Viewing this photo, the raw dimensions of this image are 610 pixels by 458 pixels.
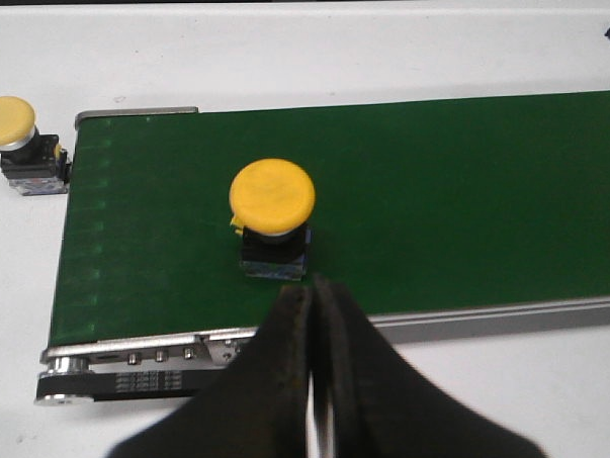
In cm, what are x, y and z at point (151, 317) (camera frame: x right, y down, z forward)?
(-8.2, 4.7, 27.0)

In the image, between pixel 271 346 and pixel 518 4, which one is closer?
pixel 271 346

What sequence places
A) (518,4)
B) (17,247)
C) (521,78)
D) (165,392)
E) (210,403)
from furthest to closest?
(518,4), (521,78), (17,247), (165,392), (210,403)

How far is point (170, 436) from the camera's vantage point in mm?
62

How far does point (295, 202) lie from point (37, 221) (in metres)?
0.23

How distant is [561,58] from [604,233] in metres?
0.23

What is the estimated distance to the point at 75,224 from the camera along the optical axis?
0.29 m

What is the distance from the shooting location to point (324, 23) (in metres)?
0.47

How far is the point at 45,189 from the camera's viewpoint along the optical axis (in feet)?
1.21

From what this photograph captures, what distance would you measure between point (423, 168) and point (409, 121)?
3.7 cm

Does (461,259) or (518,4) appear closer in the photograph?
(461,259)

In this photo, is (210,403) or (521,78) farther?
(521,78)

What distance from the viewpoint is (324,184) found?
1.021ft

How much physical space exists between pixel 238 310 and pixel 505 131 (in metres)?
0.21

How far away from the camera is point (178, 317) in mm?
270

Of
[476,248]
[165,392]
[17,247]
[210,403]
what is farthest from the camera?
[17,247]

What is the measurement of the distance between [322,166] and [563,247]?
0.15 meters

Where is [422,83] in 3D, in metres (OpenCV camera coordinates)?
(0.105, -0.131, 0.440)

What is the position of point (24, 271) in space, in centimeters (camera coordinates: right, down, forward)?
(-19.3, 2.9, 34.9)

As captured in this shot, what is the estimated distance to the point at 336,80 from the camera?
0.44m

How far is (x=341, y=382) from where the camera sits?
0.259ft

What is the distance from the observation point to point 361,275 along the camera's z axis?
0.936 ft
